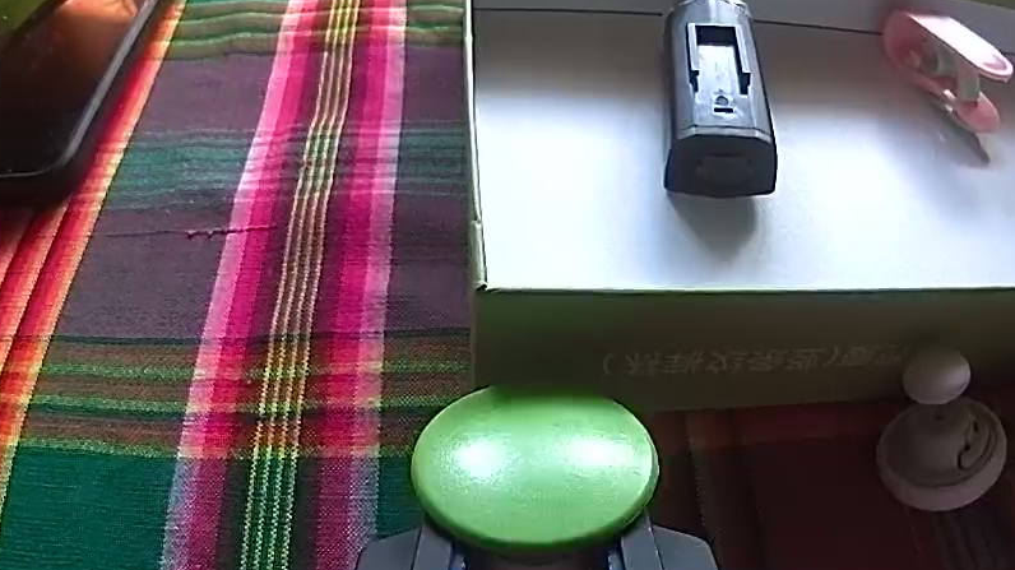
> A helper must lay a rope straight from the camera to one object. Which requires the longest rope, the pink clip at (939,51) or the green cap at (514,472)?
The pink clip.
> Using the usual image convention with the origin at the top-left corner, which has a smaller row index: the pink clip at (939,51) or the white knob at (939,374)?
The pink clip.
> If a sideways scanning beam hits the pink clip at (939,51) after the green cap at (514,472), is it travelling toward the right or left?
Right.
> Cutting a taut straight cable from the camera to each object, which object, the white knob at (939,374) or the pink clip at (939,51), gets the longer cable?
The pink clip.
